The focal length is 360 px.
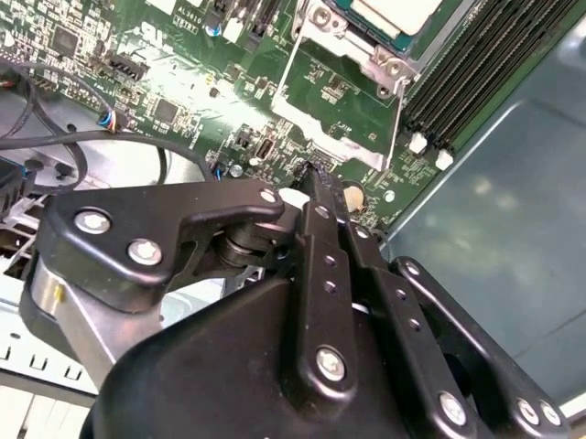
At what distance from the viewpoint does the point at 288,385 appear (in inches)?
2.48

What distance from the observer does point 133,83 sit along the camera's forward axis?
0.20 m

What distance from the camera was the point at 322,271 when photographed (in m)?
0.09

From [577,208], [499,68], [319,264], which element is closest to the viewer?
[319,264]

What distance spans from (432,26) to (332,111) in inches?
2.59

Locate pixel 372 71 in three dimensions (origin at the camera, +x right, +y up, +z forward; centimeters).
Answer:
(4.1, 7.5, 18.6)

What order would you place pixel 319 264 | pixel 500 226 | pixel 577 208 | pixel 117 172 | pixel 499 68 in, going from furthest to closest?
pixel 117 172 > pixel 499 68 > pixel 500 226 > pixel 577 208 > pixel 319 264

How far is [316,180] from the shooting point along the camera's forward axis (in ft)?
0.51

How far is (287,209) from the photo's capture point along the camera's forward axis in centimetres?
12.9

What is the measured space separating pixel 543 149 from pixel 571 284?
0.234ft

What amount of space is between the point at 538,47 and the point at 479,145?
0.06 metres

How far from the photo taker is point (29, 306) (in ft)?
0.26

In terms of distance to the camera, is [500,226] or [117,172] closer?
[500,226]

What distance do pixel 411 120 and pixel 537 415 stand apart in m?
0.16

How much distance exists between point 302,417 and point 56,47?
217mm

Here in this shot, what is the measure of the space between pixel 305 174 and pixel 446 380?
11.0 centimetres

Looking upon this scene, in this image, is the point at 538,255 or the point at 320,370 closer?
the point at 320,370

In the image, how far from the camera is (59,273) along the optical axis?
70mm

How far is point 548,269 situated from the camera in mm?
143

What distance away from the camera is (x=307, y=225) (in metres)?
0.11

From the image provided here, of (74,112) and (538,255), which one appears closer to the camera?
(538,255)

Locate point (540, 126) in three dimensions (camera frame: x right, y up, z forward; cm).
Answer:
(12.4, 4.5, 17.9)

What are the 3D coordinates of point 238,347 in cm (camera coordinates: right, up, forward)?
(-1.0, -2.4, 6.8)
